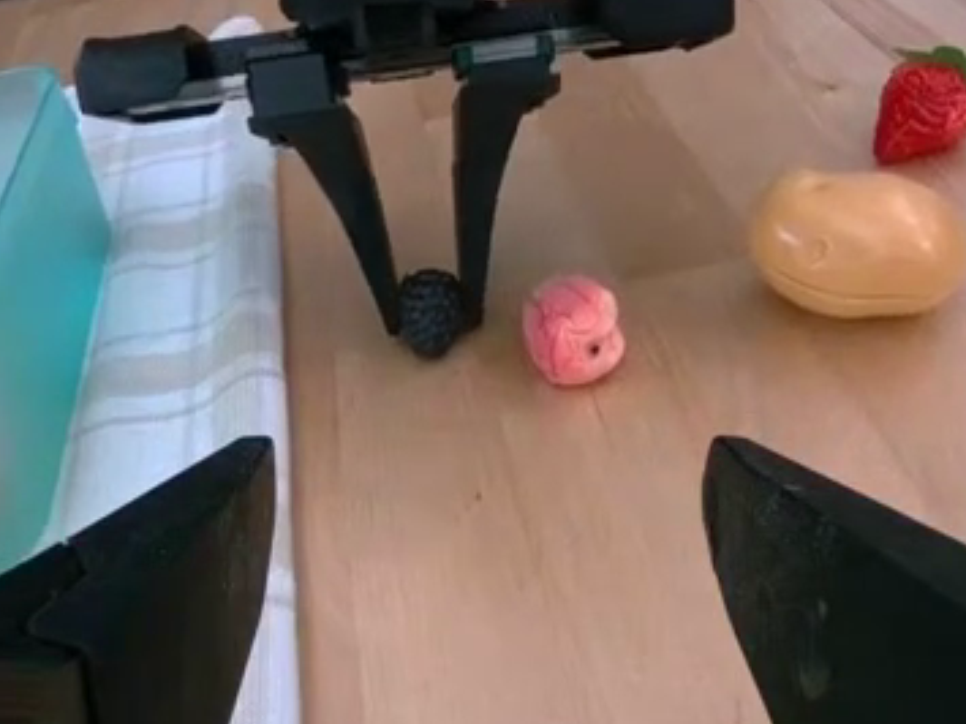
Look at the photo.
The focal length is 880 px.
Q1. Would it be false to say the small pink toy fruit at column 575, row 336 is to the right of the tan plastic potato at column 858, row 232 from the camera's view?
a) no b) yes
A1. b

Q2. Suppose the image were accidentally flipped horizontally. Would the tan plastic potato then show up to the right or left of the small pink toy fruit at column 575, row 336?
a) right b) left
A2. b

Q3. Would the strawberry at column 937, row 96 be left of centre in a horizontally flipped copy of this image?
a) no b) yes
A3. b

